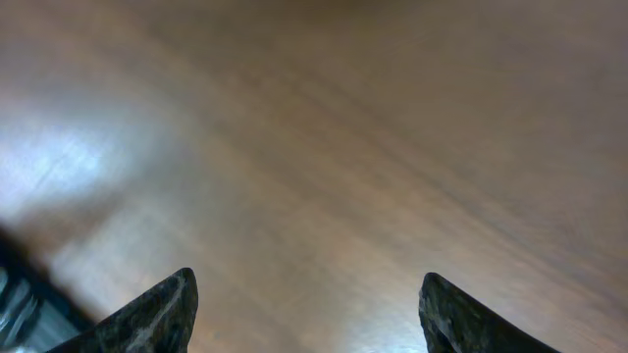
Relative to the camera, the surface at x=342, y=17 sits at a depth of 0.300m.
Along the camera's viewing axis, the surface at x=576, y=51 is 0.257m out.
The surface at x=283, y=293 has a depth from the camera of 0.314m.
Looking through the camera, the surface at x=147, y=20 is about 0.349m away.
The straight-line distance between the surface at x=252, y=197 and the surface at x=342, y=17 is 0.195m.
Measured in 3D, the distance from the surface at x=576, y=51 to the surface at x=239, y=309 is 0.380m.
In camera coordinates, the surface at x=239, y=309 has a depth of 0.325m.
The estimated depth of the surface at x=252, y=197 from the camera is 0.321m.
